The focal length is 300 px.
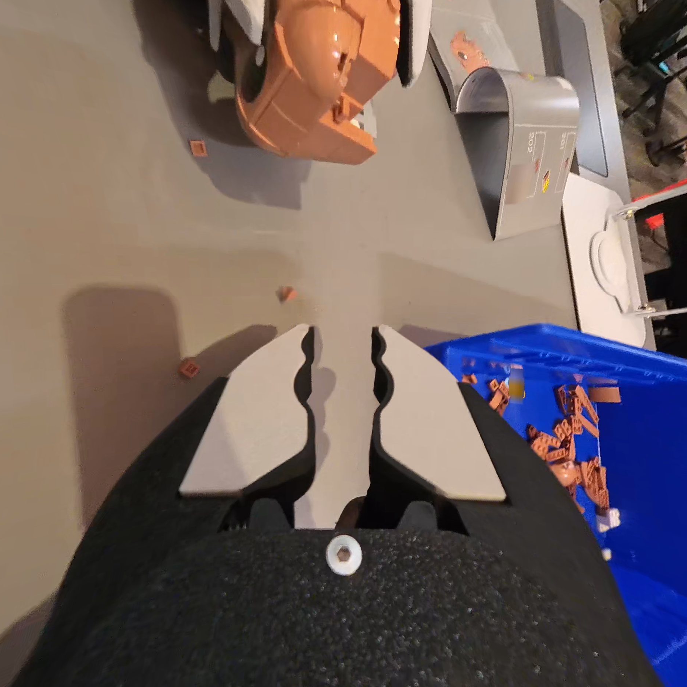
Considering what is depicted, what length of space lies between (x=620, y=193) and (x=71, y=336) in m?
0.66

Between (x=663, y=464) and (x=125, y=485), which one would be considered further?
(x=663, y=464)

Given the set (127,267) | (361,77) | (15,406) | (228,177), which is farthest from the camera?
(228,177)

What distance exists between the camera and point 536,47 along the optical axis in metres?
0.39

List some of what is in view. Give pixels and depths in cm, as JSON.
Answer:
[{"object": "model", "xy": [320, 78], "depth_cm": 10.0}, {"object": "curled instruction booklet", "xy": [527, 147], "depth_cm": 27.7}, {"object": "white tray", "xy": [603, 261], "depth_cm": 37.3}]

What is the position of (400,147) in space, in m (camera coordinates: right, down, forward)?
(0.050, -0.169, 0.260)

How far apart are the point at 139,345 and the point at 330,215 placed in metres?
0.15

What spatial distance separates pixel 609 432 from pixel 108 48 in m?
0.52

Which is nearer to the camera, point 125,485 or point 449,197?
point 125,485

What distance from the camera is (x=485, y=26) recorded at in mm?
330

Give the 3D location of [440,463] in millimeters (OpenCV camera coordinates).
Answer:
(23, 28, 69)

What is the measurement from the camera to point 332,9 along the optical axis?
9.3 cm

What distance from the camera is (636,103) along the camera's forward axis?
2.77m

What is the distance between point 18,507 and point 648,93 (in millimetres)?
4322

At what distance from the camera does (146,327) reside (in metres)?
0.16

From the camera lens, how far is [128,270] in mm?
160

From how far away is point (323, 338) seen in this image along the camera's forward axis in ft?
0.67

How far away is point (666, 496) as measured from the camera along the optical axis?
11.12 inches
